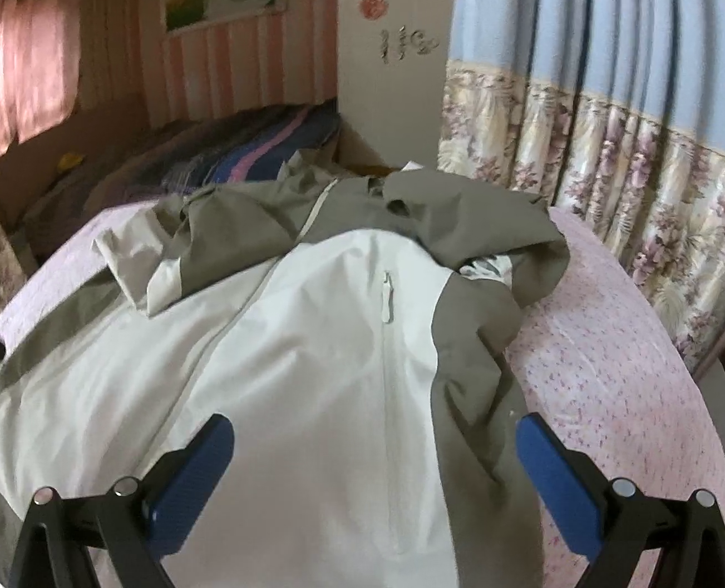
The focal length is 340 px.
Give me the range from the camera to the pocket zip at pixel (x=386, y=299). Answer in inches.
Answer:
12
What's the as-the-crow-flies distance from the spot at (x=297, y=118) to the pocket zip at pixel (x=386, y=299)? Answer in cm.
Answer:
235
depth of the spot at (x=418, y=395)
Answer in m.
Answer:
0.24
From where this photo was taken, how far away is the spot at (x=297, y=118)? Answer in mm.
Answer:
2212
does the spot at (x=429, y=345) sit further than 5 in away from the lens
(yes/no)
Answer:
Yes
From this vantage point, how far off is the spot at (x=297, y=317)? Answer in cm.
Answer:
28
